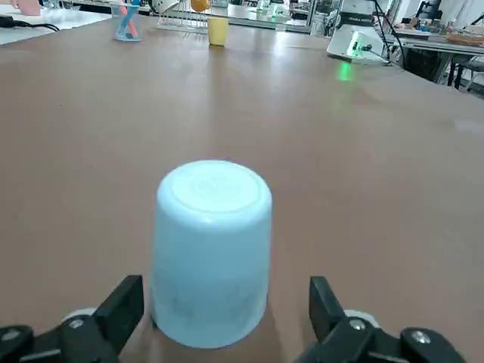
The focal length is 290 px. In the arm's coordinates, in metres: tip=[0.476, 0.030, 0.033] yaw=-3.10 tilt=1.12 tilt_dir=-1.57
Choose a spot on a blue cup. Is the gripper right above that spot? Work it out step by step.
Blue cup: pixel (213, 249)
Where the gripper would land: (227, 280)
Offset right in the image ≈ -0.007 m
Offset up in the image ≈ -0.009 m (measured in the arm's xy plane; from this camera angle, the point appears above the landing spot)
Image right, in the arm's axes = (cos(yaw), sin(yaw)) = (cos(-3.10), sin(-3.10)) = (-0.999, -0.042)
Image up, in the arm's axes = (-sin(yaw), cos(yaw)) = (0.042, -0.999)
Move = offset right × image right + offset up × image up = -0.007 × (-0.999, -0.042) + (-0.009) × (0.042, -0.999) = (0.007, 0.009) m
Target = tip + move = (0.476, 0.030) + (0.007, 0.009) = (0.483, 0.039) m
Length of the move = √(0.007² + 0.009²) = 0.011 m
Lined up (within 0.02 m)? 0.011 < 0.02, so yes
